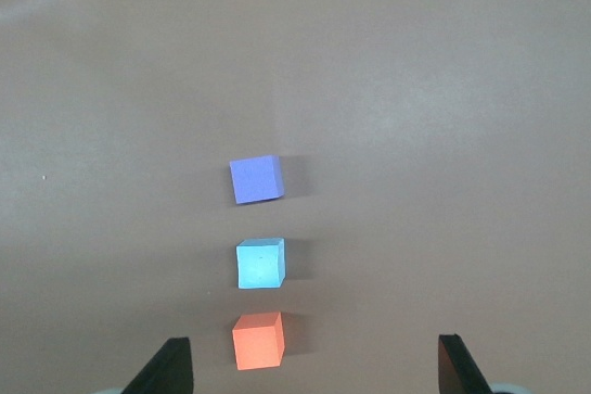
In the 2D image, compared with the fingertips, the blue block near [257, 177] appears higher.
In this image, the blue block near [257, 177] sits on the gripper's left.
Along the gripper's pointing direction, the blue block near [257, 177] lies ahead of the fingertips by 42.7 cm.
